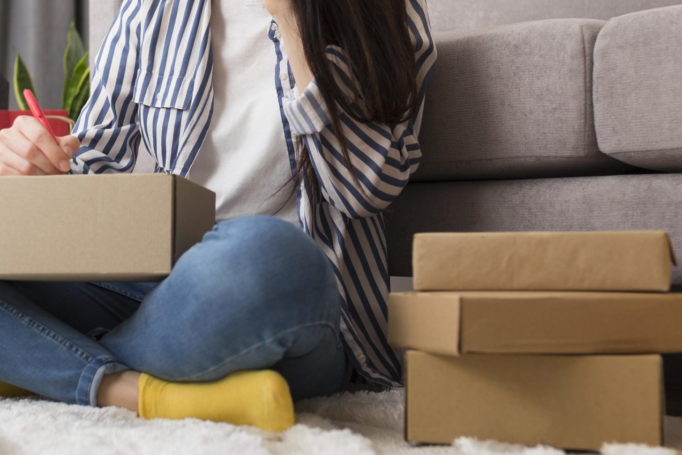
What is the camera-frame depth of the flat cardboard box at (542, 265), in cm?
86.3
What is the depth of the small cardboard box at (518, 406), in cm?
86.4
